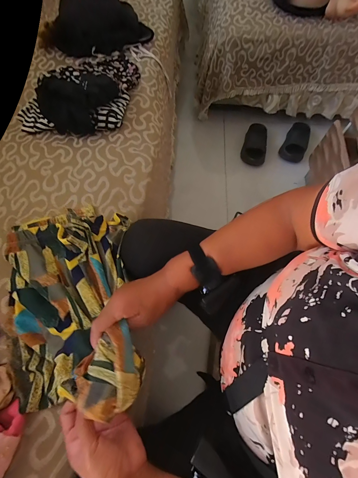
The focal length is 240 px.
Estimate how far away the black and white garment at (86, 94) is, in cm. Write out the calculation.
Opposite edges: (17, 115), (137, 84)
True size ≈ 34.3 cm
Size in the image = √((137 − 17)² + (115 − 84)²) = 124 px
Depth = focal length × true size / size in the image = 240 × 34.3 / 124 = 66.4 cm
